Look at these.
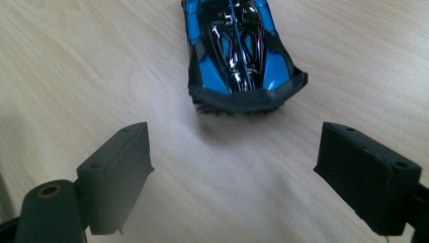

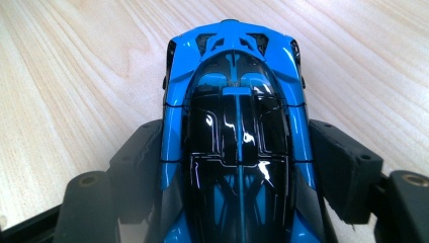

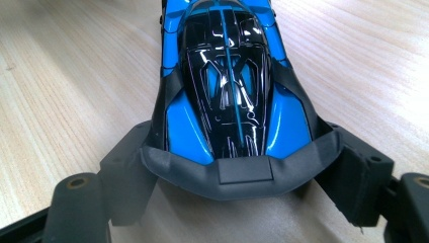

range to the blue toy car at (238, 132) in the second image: 7.4 centimeters
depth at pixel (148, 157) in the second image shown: 7.1 centimeters
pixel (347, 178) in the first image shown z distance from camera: 8.0 centimeters
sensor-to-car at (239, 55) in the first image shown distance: 13.4 centimeters
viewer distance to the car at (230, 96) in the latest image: 7.7 centimeters
